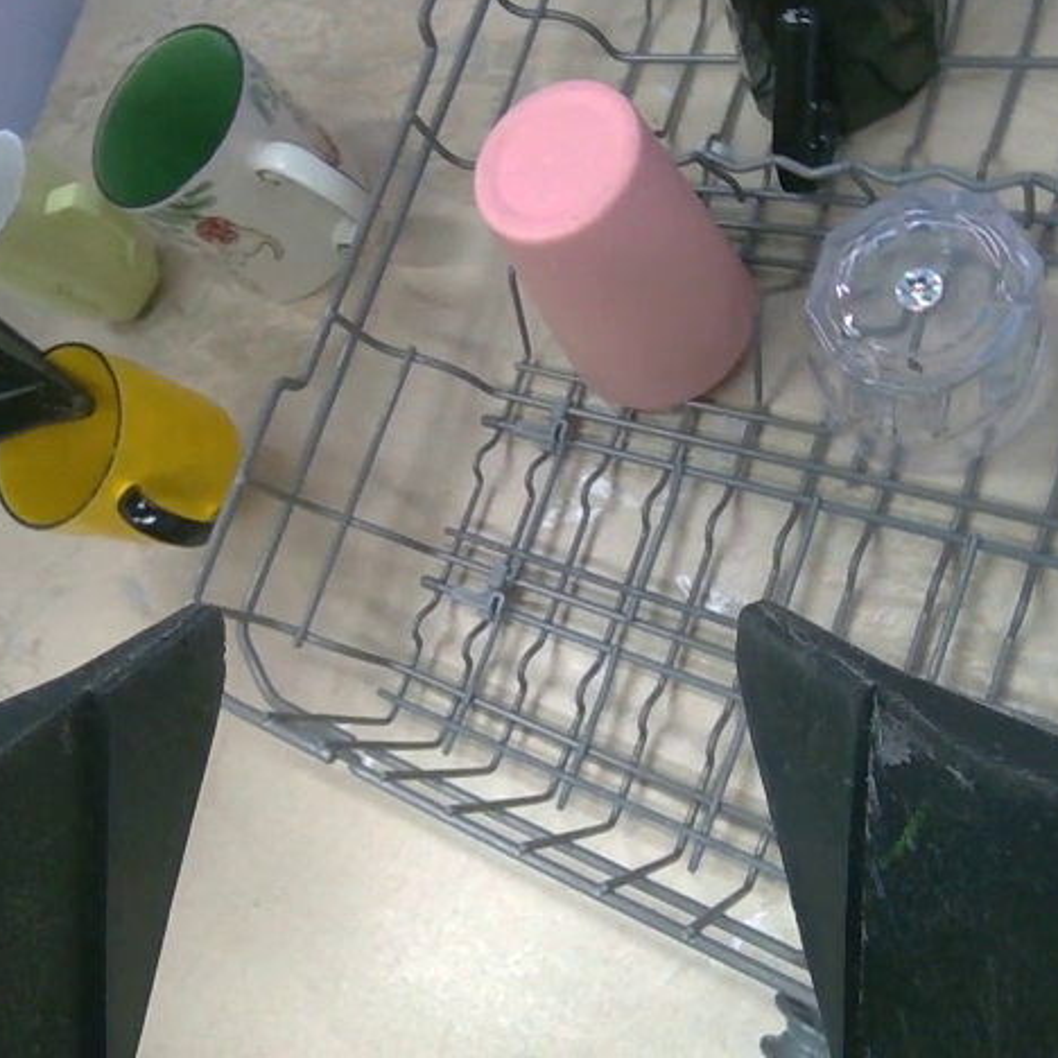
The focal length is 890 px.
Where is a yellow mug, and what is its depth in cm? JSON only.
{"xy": [141, 471], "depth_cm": 39.5}
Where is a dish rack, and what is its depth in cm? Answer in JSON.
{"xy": [498, 566], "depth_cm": 41.7}
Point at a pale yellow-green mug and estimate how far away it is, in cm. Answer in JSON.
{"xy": [30, 231], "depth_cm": 48.8}
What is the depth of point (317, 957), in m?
0.426
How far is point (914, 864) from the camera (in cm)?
8.8
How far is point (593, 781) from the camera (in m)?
0.380
